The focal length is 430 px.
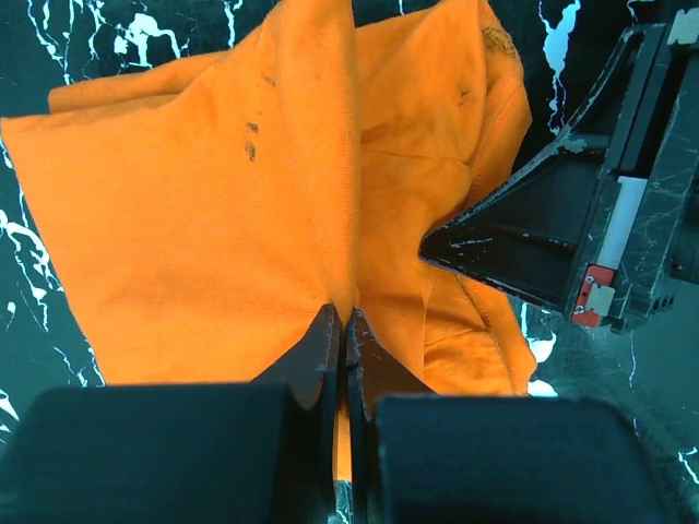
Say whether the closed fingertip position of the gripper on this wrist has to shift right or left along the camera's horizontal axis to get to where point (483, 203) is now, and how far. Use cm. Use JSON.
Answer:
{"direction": "right", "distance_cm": 5.9}

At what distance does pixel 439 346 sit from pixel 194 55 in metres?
0.184

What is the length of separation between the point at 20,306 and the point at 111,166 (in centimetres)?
12.7

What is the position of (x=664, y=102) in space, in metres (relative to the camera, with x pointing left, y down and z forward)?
(-0.099, -0.052, 0.133)

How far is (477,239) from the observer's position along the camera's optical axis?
186mm

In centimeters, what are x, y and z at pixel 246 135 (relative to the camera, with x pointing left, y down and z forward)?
(4.3, -5.3, 17.4)

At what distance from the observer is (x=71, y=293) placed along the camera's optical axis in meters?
0.208

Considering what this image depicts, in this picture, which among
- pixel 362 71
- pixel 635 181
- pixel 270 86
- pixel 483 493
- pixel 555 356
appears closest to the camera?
pixel 483 493

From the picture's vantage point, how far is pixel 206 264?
192 millimetres

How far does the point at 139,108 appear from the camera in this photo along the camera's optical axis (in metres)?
0.178

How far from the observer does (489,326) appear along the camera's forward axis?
0.217 m

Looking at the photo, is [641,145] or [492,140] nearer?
[641,145]

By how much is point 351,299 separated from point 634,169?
0.101m

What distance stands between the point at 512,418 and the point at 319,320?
0.101 metres

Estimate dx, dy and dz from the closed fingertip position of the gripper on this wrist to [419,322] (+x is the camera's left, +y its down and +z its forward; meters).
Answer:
(-0.035, 0.008, 0.057)

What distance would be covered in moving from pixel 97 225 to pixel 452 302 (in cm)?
17.5

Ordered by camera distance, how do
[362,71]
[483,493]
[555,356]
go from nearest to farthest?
[483,493] → [362,71] → [555,356]

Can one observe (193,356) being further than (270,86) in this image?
Yes

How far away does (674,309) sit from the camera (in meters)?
0.226

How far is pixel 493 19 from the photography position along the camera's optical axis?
18.1cm

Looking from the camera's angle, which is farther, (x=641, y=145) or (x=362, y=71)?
(x=362, y=71)

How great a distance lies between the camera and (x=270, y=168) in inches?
6.80

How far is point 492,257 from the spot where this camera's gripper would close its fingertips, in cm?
7.3

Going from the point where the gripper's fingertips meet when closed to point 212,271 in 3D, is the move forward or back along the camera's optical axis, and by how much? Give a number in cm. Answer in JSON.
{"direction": "forward", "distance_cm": 4.3}

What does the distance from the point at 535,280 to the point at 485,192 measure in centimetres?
5.5

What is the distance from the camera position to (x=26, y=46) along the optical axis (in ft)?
0.664

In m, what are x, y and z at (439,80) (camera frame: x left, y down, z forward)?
(-0.038, -0.081, 0.184)
